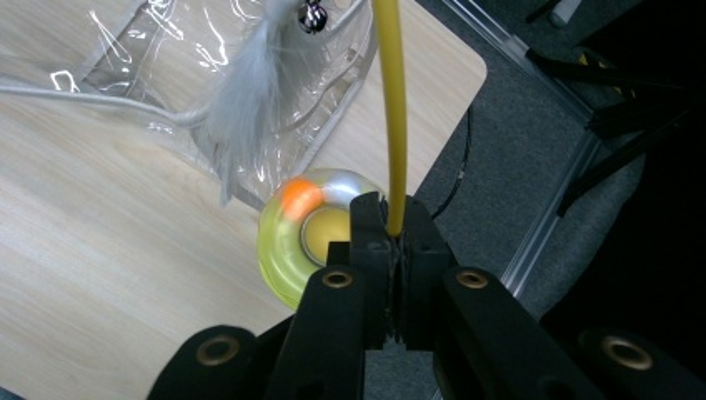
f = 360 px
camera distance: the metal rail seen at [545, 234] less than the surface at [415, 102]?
no
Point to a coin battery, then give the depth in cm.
This image doesn't seem to have a coin battery in it.
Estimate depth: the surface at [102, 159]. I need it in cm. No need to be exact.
About 37 cm.
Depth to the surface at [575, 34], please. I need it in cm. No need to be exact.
It's roughly 133 cm from the lens.
